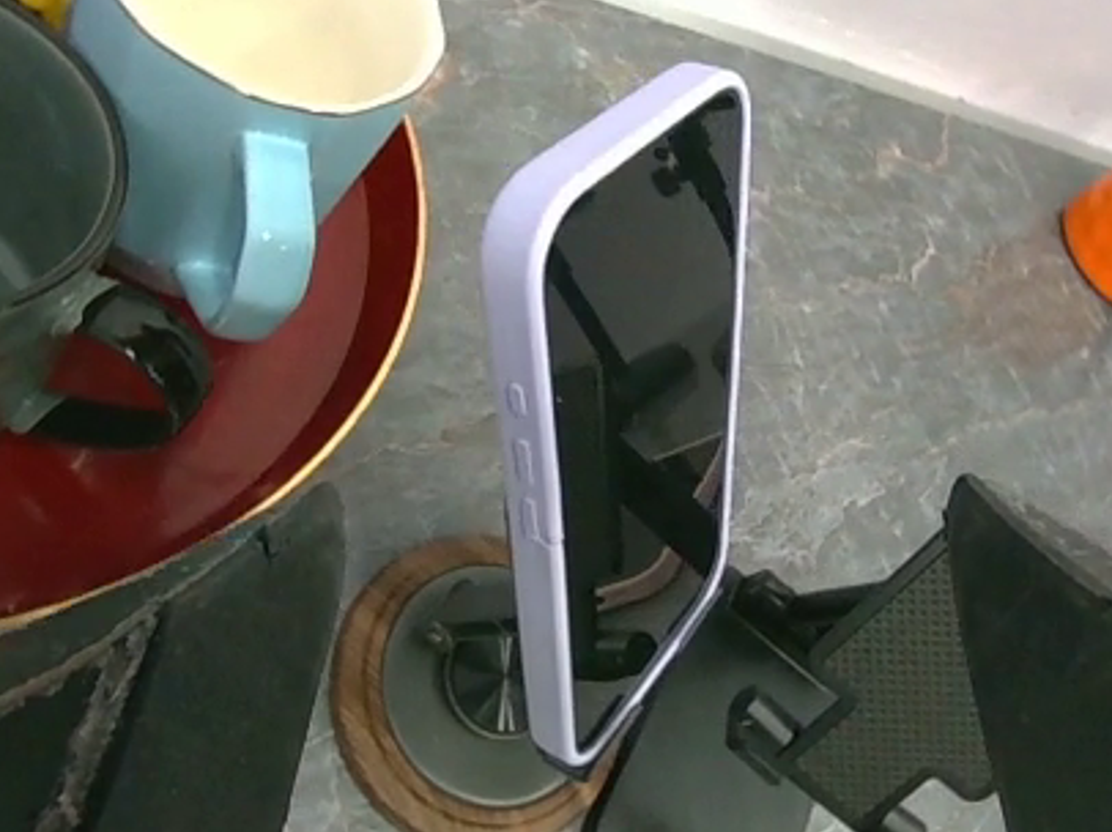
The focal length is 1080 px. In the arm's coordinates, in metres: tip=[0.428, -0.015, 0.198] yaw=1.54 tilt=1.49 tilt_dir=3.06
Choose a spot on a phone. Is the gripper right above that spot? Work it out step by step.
Phone: pixel (614, 236)
Where the gripper would land: (288, 778)
Gap right in the picture ≈ -0.003 m
Gap up in the picture ≈ 0.052 m
Picture right, in the arm's axes = (cos(yaw), sin(yaw)) = (cos(1.54), sin(1.54)) = (0.031, 1.000)
Picture up, in the arm's axes = (-sin(yaw), cos(yaw)) = (-1.000, 0.031)
Move = gap right · picture right + gap up · picture up = -0.003 · (0.031, 1.000) + 0.052 · (-1.000, 0.031) = (-0.052, -0.001) m
Goal = tip + move = (0.428, -0.015) + (-0.052, -0.001) = (0.376, -0.016) m
Distance to move = √((-0.052)² + (-0.001)²) = 0.052 m
Lined up (within 0.02 m)? 0.052 ≥ 0.02, so no
